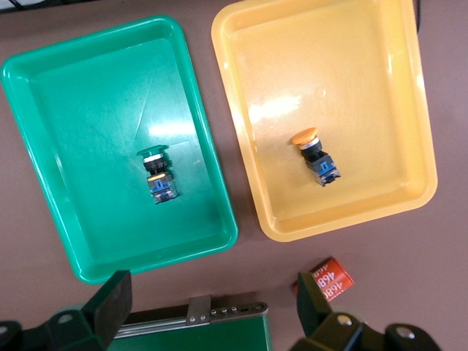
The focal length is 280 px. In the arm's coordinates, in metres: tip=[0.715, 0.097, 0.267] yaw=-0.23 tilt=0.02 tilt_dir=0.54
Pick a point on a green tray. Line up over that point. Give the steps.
Green tray: at (98, 98)
Spot straight below the gripper: (224, 200)
Error right in the picture ≈ -0.178 m
Error up in the picture ≈ 0.147 m
Picture right, in the arm's axes = (cos(yaw), sin(yaw)) = (cos(-0.23), sin(-0.23)) = (0.974, -0.228)
Picture up, in the arm's axes = (-sin(yaw), cos(yaw)) = (0.228, 0.974)
Move = error right × picture right + error up × picture up = -0.178 × (0.974, -0.228) + 0.147 × (0.228, 0.974) = (-0.140, 0.184) m
Target = tip + move = (0.715, 0.097) + (-0.140, 0.184) = (0.575, 0.281) m
Distance to move = √((-0.140)² + 0.184²) = 0.231 m
Lined up before the move (within 0.02 m)? 0.231 ≥ 0.02, so no
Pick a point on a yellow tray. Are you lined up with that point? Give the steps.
Yellow tray: at (332, 66)
Spot straight below the gripper: (224, 200)
Error right in the picture ≈ 0.156 m
Error up in the picture ≈ 0.191 m
Picture right, in the arm's axes = (cos(yaw), sin(yaw)) = (cos(-0.23), sin(-0.23)) = (0.974, -0.228)
Picture up, in the arm's axes = (-sin(yaw), cos(yaw)) = (0.228, 0.974)
Move = error right × picture right + error up × picture up = 0.156 × (0.974, -0.228) + 0.191 × (0.228, 0.974) = (0.195, 0.150) m
Target = tip + move = (0.715, 0.097) + (0.195, 0.150) = (0.910, 0.247) m
Distance to move = √(0.195² + 0.150²) = 0.246 m
Lined up (within 0.02 m)? 0.246 ≥ 0.02, so no
